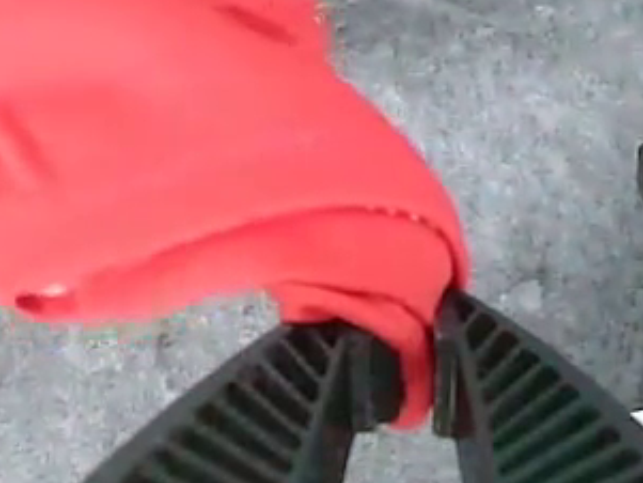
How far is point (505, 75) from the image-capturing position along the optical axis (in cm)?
27.9

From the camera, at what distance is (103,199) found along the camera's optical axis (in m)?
0.13

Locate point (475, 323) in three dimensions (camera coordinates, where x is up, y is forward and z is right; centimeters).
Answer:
(-1.1, 12.6, 2.0)

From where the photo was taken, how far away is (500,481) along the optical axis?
0.10m

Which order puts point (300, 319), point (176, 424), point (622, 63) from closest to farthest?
point (176, 424) < point (300, 319) < point (622, 63)

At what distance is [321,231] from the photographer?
0.423ft

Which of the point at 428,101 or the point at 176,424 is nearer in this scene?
the point at 176,424

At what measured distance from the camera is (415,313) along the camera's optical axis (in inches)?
5.16

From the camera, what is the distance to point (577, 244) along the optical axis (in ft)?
0.94

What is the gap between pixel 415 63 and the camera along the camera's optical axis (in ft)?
0.92

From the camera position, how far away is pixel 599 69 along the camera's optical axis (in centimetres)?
27.8

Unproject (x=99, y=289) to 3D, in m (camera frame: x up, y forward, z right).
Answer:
(-0.006, 0.134, -0.029)

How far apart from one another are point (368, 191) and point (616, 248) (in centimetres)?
17.6

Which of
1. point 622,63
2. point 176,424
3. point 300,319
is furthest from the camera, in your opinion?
point 622,63

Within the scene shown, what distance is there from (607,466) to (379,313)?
0.04 metres

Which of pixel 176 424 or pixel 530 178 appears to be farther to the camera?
pixel 530 178

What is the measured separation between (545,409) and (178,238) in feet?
0.17

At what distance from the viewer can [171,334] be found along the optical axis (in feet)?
0.97

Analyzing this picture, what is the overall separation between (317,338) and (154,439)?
0.03 m

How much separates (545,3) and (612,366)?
0.11 m

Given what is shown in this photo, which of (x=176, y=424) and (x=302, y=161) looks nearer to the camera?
(x=176, y=424)

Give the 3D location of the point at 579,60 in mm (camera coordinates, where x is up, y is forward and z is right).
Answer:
(53, 277, 76)

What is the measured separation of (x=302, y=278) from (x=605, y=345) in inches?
7.29
